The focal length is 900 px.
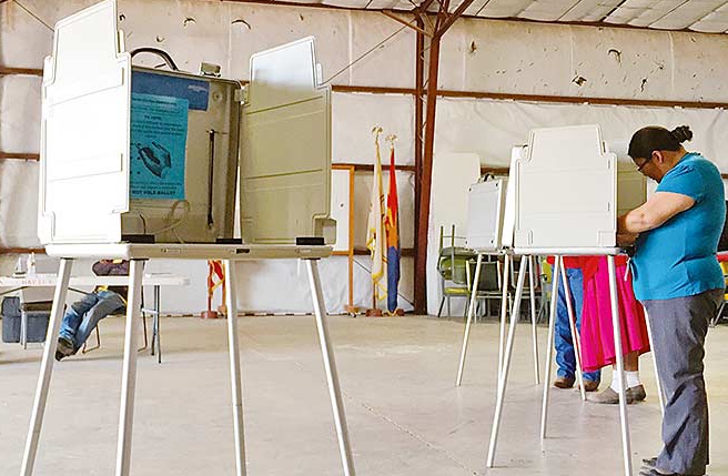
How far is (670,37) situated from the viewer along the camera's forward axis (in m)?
12.1

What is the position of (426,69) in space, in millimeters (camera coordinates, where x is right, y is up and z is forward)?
(792, 2134, 11346)

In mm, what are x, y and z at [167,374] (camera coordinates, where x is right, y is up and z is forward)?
(-1284, -889, 5820)

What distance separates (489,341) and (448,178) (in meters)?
3.44

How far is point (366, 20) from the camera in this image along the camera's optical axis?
11244 millimetres

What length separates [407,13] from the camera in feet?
37.2

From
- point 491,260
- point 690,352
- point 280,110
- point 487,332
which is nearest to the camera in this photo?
point 280,110

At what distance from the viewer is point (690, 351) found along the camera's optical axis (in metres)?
3.10

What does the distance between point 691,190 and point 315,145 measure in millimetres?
1491

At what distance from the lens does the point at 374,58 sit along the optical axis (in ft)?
36.8

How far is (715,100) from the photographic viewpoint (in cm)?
1218

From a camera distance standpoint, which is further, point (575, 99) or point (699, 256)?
point (575, 99)

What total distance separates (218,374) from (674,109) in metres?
8.42

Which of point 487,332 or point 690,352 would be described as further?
point 487,332

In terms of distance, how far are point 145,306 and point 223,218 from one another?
8045 mm

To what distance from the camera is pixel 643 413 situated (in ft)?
15.2

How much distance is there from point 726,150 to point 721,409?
27.0 feet

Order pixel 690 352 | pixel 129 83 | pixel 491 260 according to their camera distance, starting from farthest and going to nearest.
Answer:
pixel 491 260
pixel 690 352
pixel 129 83

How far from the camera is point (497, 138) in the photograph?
454 inches

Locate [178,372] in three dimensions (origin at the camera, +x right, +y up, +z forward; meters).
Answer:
(-1.23, -0.89, 5.92)

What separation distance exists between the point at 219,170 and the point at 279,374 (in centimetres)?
369

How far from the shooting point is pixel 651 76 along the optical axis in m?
12.0

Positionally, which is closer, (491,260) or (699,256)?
(699,256)
